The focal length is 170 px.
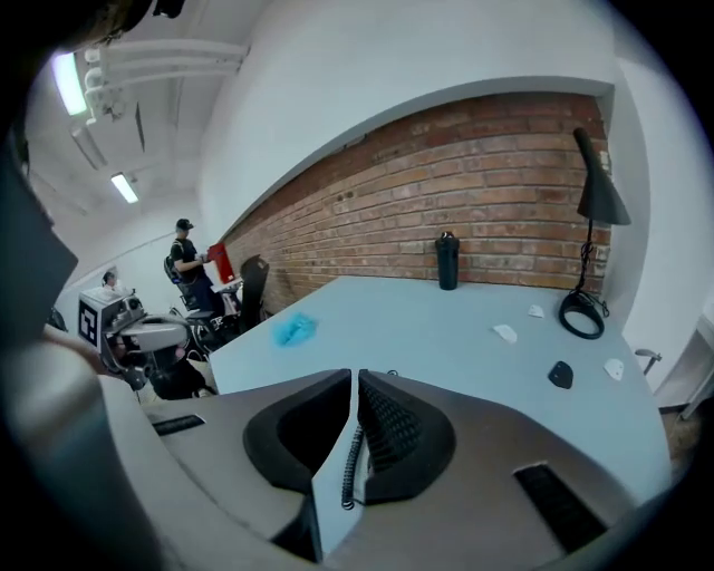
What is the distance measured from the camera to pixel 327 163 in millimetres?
773

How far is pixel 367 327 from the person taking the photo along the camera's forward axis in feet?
1.664

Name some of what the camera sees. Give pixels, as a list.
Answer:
- cord (351, 458)

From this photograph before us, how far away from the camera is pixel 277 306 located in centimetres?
207.1

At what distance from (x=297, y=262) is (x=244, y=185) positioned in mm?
816

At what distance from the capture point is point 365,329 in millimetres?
497

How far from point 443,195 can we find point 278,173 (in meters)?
0.896

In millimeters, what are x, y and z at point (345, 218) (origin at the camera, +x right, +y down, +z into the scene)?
(-61, -352, 854)

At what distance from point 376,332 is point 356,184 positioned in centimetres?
67.0

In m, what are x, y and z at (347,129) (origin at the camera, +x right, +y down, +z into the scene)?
(-0.035, -0.585, 0.505)

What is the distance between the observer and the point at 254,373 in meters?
0.400

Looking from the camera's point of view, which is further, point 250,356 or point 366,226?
point 366,226

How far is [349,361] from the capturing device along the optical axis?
0.392 metres

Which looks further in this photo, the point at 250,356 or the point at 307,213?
the point at 307,213

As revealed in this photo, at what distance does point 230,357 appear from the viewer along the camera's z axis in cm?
48.0

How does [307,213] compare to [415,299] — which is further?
[307,213]

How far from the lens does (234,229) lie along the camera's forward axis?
2075 millimetres

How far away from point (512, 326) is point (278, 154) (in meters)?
1.284
